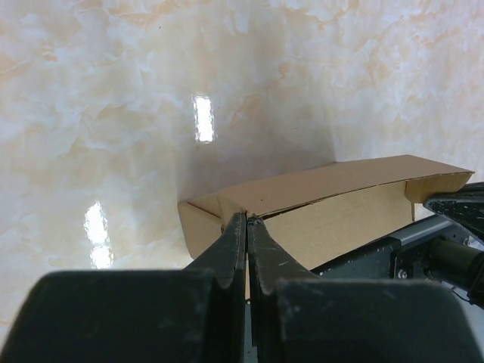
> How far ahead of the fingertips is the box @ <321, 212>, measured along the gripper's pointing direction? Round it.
Approx. 0.04 metres.
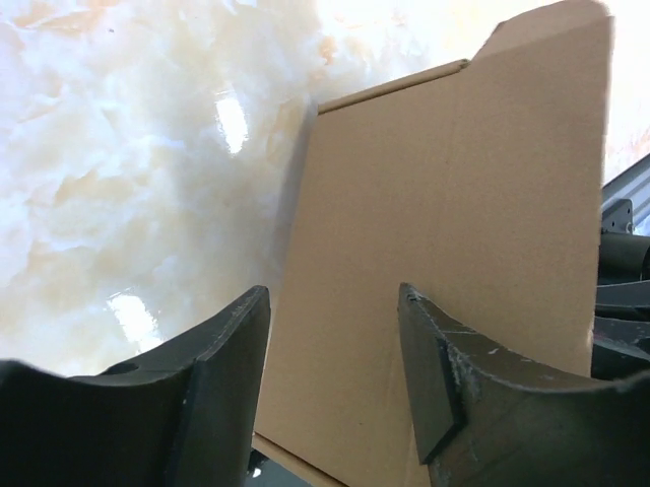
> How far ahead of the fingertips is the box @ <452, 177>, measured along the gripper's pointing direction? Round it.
Approx. 0.04 metres.
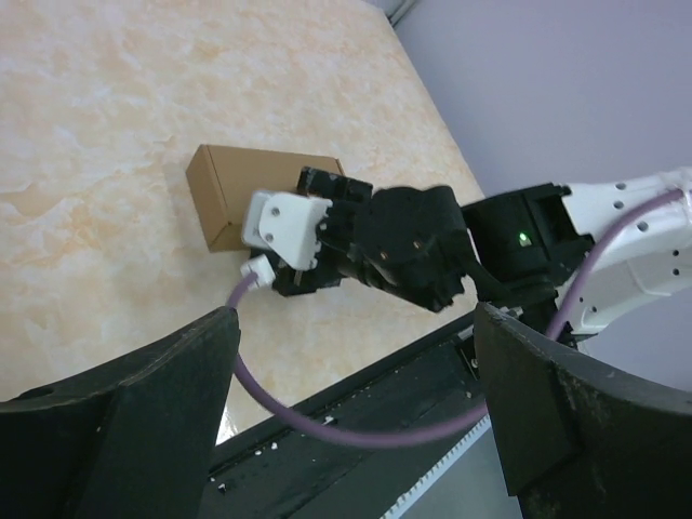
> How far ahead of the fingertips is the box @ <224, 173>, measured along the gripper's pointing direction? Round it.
Approx. 0.25 metres.
